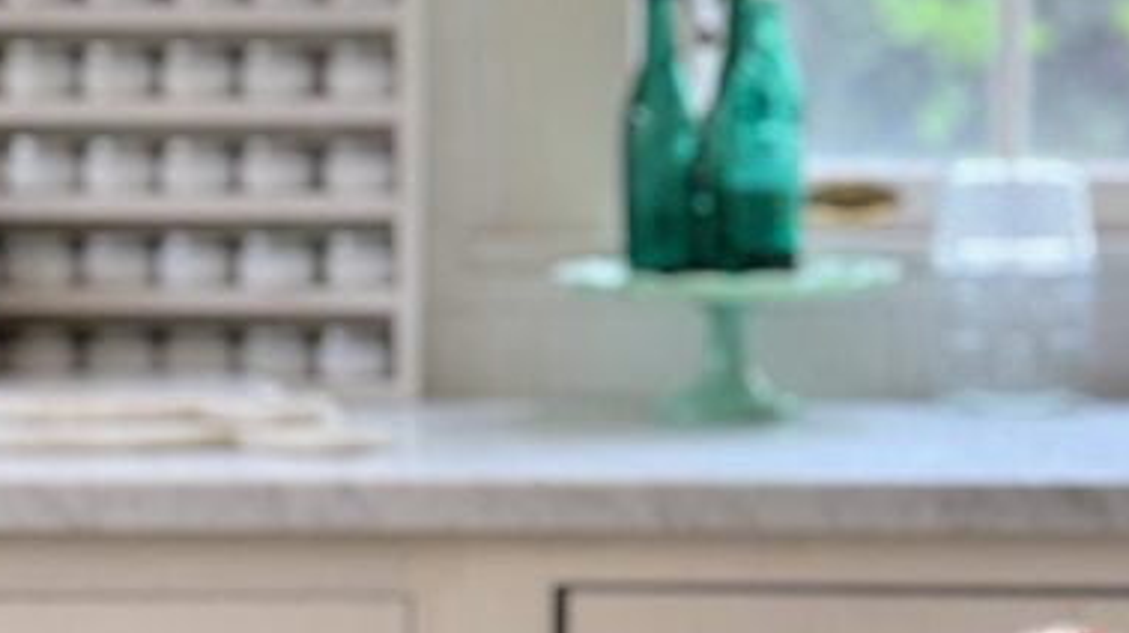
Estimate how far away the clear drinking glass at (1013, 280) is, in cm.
325.6
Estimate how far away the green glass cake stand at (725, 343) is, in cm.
307.0
